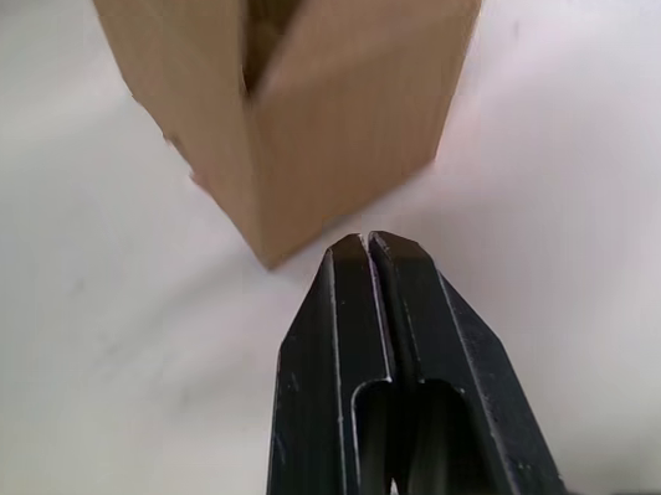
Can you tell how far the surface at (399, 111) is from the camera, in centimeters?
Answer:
12.4 cm
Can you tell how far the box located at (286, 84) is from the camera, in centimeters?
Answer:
9.2 cm
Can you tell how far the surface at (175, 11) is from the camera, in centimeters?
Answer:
9.7 cm
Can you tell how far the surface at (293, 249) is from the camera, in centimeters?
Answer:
14.2 cm
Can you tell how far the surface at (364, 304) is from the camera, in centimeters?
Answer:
7.0 cm
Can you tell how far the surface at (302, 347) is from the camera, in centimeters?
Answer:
6.6 cm
